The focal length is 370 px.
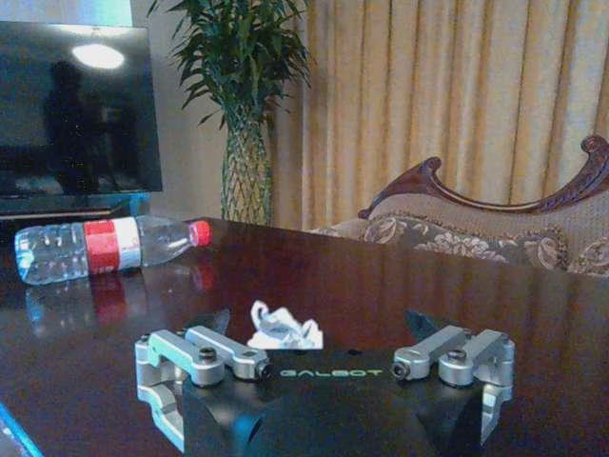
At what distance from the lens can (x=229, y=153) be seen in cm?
209.0

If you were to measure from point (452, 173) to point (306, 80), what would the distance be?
3.410 ft

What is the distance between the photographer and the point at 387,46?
2.185 meters

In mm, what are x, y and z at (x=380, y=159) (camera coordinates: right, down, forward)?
(502, -454, 2360)

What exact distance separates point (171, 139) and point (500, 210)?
2.158 m

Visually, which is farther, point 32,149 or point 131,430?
point 32,149

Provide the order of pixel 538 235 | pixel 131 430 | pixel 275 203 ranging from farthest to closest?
pixel 275 203
pixel 538 235
pixel 131 430

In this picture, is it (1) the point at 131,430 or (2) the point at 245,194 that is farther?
(2) the point at 245,194

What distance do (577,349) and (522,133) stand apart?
1931 millimetres

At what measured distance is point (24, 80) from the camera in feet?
6.306

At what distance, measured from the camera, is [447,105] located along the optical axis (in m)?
2.034

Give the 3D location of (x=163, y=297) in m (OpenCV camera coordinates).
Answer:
(-0.137, 0.066, 0.371)

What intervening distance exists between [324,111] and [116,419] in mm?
2485

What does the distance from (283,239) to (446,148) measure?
1798mm

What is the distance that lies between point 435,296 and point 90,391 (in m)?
0.287

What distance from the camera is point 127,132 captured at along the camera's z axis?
2191 millimetres

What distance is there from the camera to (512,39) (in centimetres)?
180.1

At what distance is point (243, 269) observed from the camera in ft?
1.459

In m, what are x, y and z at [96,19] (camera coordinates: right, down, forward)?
(-1.389, -1.441, 2.507)

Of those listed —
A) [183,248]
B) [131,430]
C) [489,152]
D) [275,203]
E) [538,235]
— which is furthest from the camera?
[275,203]

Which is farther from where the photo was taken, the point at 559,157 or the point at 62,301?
the point at 559,157

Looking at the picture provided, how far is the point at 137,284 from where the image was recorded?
0.408 metres

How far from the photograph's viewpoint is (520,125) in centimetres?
185.1
